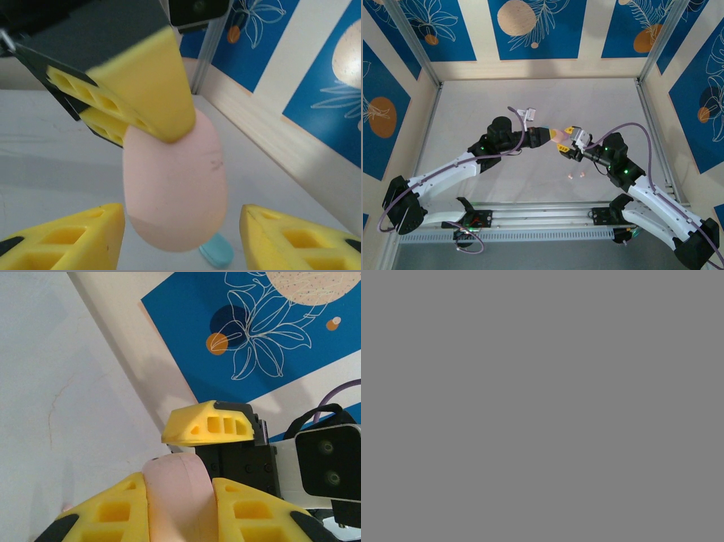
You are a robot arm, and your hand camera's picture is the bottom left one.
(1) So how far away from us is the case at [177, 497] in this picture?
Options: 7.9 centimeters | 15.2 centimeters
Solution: 7.9 centimeters
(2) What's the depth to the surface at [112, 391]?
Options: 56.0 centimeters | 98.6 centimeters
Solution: 56.0 centimeters
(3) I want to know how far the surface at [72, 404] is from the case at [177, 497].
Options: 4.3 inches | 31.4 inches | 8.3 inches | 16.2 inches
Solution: 16.2 inches
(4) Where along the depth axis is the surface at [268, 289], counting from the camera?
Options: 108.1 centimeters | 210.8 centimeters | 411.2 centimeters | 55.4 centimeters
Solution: 55.4 centimeters
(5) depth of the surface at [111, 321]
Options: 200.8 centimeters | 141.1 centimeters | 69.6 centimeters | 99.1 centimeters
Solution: 69.6 centimeters
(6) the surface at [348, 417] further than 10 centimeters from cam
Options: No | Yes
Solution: Yes
